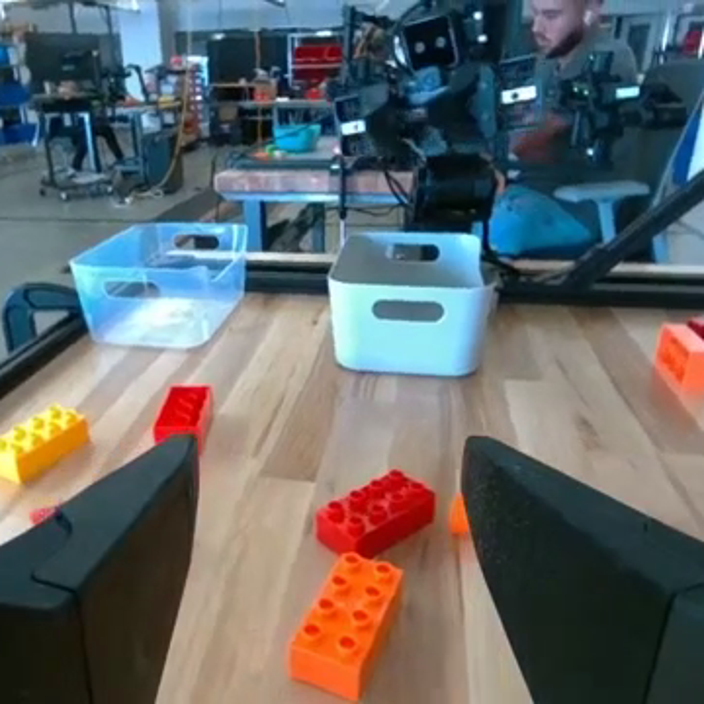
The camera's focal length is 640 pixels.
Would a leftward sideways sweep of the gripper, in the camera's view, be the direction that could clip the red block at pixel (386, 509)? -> no
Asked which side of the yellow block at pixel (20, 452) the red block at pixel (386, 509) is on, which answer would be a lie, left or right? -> left
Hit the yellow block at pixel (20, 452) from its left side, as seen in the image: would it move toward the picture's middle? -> yes
